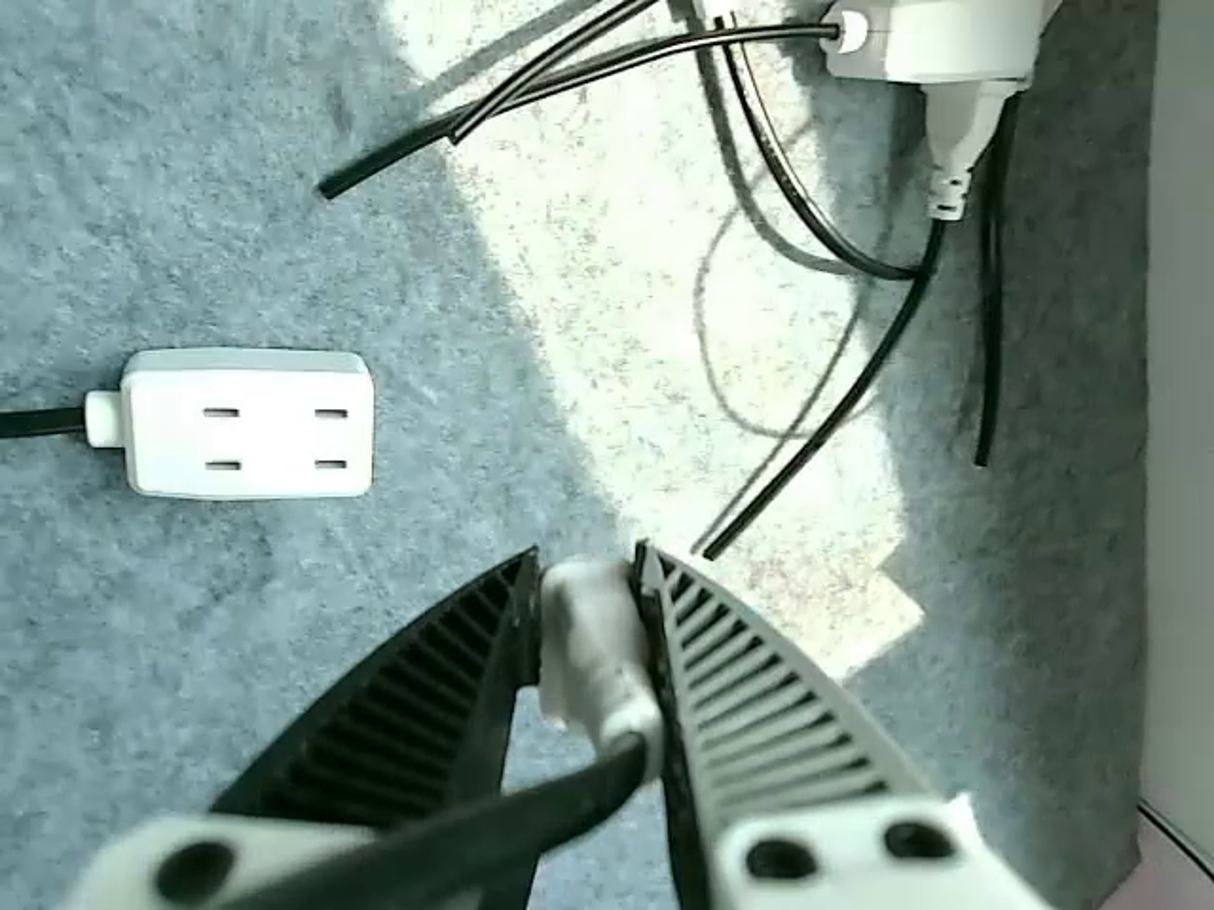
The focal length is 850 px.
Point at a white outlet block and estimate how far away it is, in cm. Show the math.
Position in the image: (249, 423)
Edges: (229, 349), (229, 499)
Apparent size = 499 - 349 = 150 px
Physical size: about 3.5 cm
Distance from the camera = focal length * physical size / apparent size = 850 * 3.5 / 150 = 19.8 cm
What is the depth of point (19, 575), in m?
0.200
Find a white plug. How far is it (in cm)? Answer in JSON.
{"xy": [585, 655], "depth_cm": 11.5}
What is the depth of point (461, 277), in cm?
23.4
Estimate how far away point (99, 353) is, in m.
0.193
